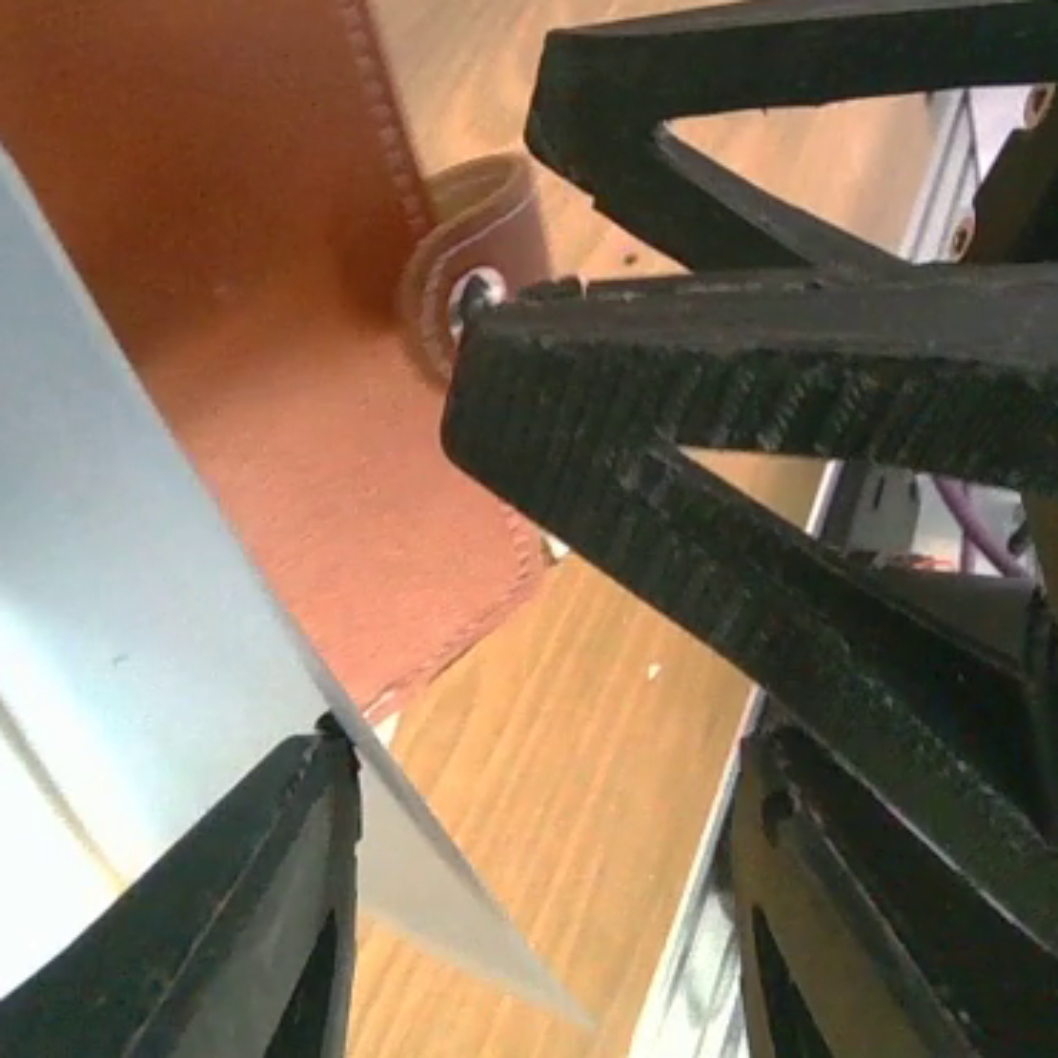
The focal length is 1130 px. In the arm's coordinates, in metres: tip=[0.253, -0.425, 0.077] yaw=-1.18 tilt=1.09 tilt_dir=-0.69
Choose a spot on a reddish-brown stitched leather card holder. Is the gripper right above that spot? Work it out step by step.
Reddish-brown stitched leather card holder: at (175, 67)
Where the gripper would land: (106, 703)
Error right in the image ≈ 0.002 m
Error up in the image ≈ 0.070 m
Image right, in the arm's axes = (cos(yaw), sin(yaw)) = (cos(-1.18), sin(-1.18)) = (0.381, -0.925)
Image up, in the arm's axes = (-sin(yaw), cos(yaw)) = (0.925, 0.381)
Move = error right × image right + error up × image up = 0.002 × (0.381, -0.925) + 0.070 × (0.925, 0.381) = (0.066, 0.025) m
Goal = tip + move = (0.253, -0.425) + (0.066, 0.025) = (0.319, -0.400) m
Length of the move = √(0.066² + 0.025²) = 0.071 m
Lined up (within 0.02 m)? 0.071 ≥ 0.02, so no
